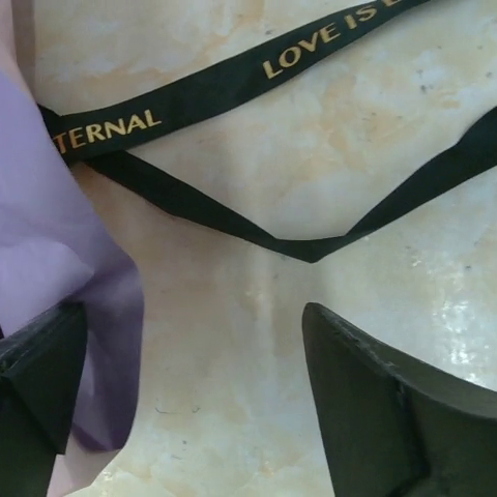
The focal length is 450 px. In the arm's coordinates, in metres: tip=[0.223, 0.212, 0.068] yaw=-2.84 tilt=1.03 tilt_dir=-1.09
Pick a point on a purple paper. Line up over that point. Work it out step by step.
Purple paper: pixel (15, 232)
Spot straight below the gripper: (227, 313)
Gap right in the image ≈ -0.046 m
Gap up in the image ≈ 0.025 m
Image right, in the arm's axes = (cos(yaw), sin(yaw)) = (cos(-2.84), sin(-2.84)) = (-0.955, -0.297)
Image up, in the arm's axes = (-sin(yaw), cos(yaw)) = (0.297, -0.955)
Move = gap right × image right + gap up × image up = -0.046 × (-0.955, -0.297) + 0.025 × (0.297, -0.955) = (0.051, -0.010) m
New position = tip + move = (0.223, 0.212) + (0.051, -0.010) = (0.274, 0.202) m
Distance to move = √(0.051² + (-0.010)²) = 0.052 m
Already lined up (within 0.02 m)? 0.052 ≥ 0.02, so no
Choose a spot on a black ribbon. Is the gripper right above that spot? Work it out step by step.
Black ribbon: pixel (231, 82)
Spot straight below the gripper: (227, 313)
Gap right in the image ≈ 0.004 m
Gap up in the image ≈ 0.107 m
Image right, in the arm's axes = (cos(yaw), sin(yaw)) = (cos(-2.84), sin(-2.84)) = (-0.955, -0.297)
Image up, in the arm's axes = (-sin(yaw), cos(yaw)) = (0.297, -0.955)
Move = gap right × image right + gap up × image up = 0.004 × (-0.955, -0.297) + 0.107 × (0.297, -0.955) = (0.028, -0.103) m
New position = tip + move = (0.223, 0.212) + (0.028, -0.103) = (0.251, 0.109) m
Distance to move = √(0.028² + (-0.103)²) = 0.107 m
Lined up (within 0.02 m)? 0.107 ≥ 0.02, so no
